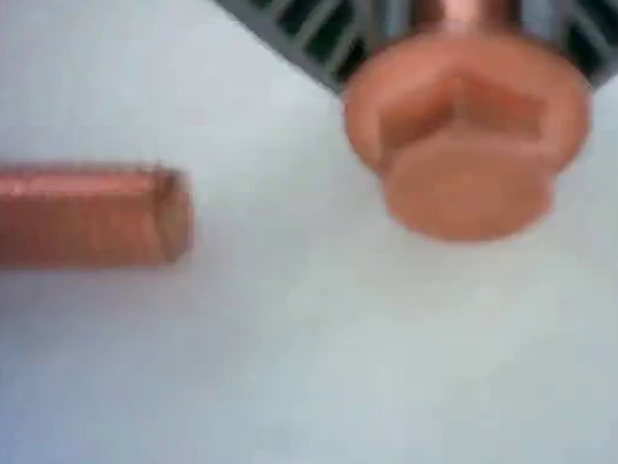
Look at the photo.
**Question:** Answer this for the image: the surface at (441, 459) closer to the camera than the surface at (222, 253)?
**Answer:** no

**Question:** Report the point-to-point distance between the surface at (441, 459) and the surface at (604, 184). Answer in centimeters. Answer in a sentence.
**Answer:** The segment joining the surface at (441, 459) and the surface at (604, 184) has a length of 9.3 centimeters.

**Question:** Do you think the surface at (218, 324) or the surface at (604, 184) is closer to the camera? Answer in a sentence.
**Answer:** Out of the surface at (218, 324) and the surface at (604, 184), closest to the camera is the surface at (604, 184).

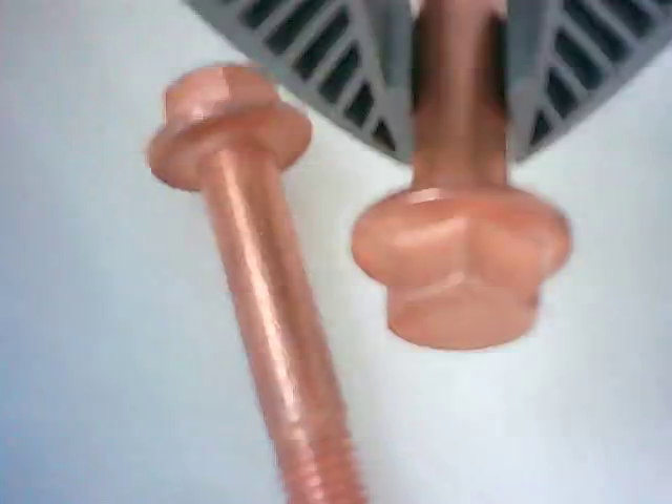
**Question:** Answer this for the image: the surface at (467, 471) closer to the camera than the surface at (19, 218)?
**Answer:** no

**Question:** Report the point-to-point distance between the surface at (19, 218) and the surface at (148, 479). Answer in centimeters. Answer in a sentence.
**Answer:** The segment joining the surface at (19, 218) and the surface at (148, 479) has a length of 11.7 centimeters.

**Question:** Do you think the surface at (179, 253) or the surface at (148, 479) is closer to the camera? Answer in a sentence.
**Answer:** Out of the surface at (179, 253) and the surface at (148, 479), closest to the camera is the surface at (179, 253).

